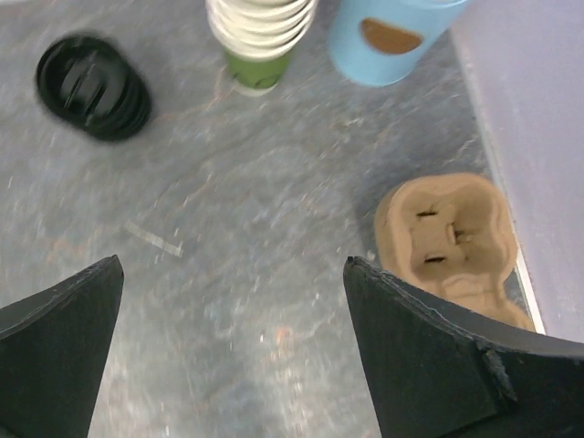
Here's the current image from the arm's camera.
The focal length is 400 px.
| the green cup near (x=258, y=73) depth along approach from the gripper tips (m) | 0.27 |
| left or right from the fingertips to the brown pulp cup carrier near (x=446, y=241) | right |
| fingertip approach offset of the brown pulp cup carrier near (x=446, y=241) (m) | 0.14 |
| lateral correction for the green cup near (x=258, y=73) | right |
